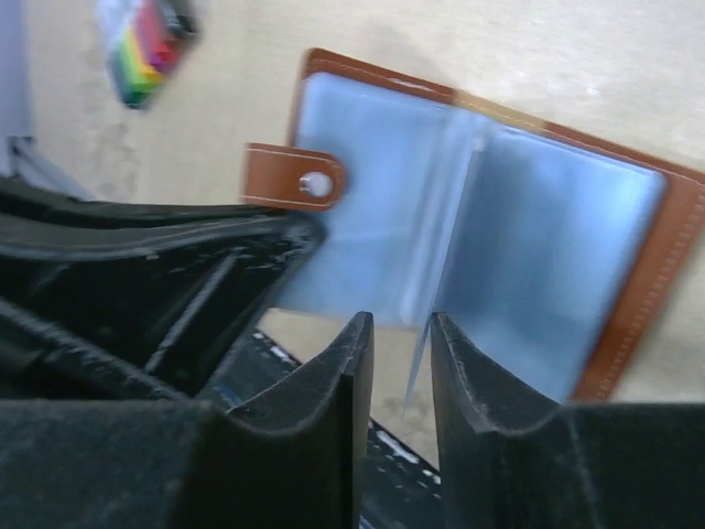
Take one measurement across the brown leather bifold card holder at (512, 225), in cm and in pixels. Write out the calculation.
Actual size: about 14.7 cm
Edges: (249, 160), (663, 300)
Apparent size = sqrt((663 - 249)^2 + (300 - 160)^2) = 437 px
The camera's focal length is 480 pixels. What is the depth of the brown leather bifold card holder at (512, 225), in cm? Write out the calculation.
Distance from the camera = focal length * actual size / apparent size = 480 * 14.7 / 437 = 16.1 cm
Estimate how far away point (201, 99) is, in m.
0.302
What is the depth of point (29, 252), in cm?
12.4
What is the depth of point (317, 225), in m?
0.183
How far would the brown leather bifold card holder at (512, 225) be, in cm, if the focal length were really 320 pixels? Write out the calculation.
Distance from the camera = focal length * actual size / apparent size = 320 * 14.7 / 437 = 10.8 cm
